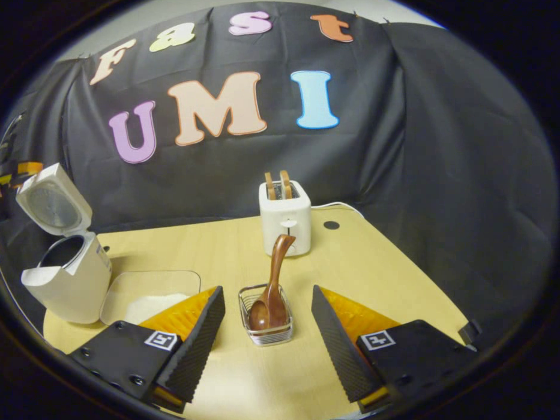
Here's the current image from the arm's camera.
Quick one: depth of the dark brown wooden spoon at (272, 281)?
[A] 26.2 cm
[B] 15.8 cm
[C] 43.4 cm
A
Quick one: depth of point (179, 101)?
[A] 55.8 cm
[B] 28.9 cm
A
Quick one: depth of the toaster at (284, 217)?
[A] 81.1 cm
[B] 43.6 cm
B
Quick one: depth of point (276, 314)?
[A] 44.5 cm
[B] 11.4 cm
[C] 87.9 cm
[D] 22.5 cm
D
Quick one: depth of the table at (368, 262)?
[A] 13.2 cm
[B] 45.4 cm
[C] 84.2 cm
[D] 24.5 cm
B
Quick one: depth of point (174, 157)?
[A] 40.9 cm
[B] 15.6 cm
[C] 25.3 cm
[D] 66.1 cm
D
